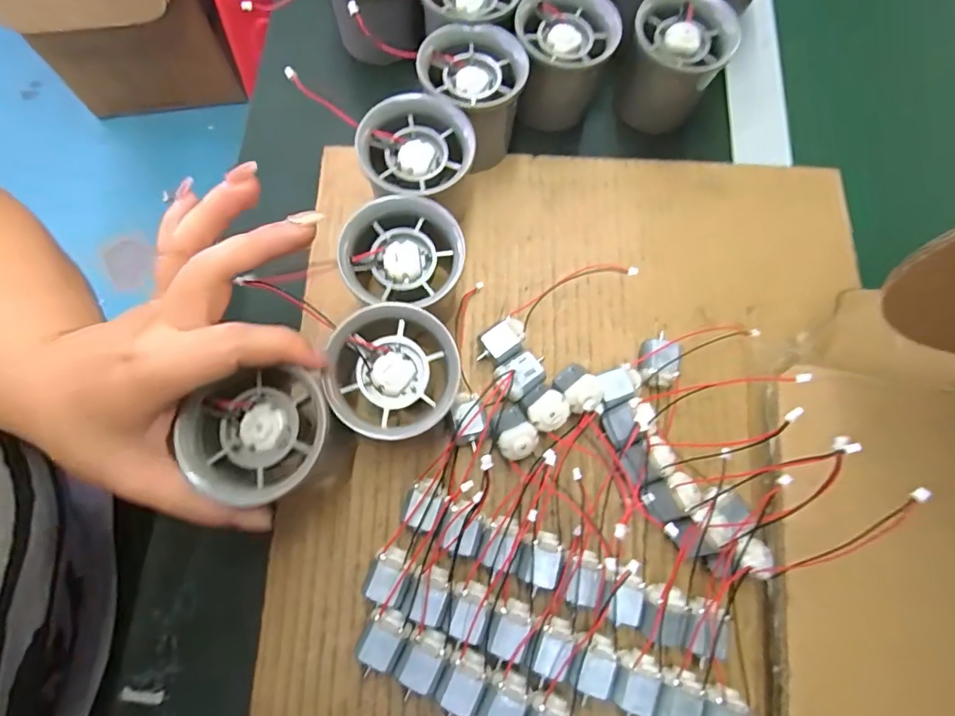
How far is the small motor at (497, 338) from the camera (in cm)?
25.7
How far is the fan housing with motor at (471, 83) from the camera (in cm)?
27.6
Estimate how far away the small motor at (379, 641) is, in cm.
21.6
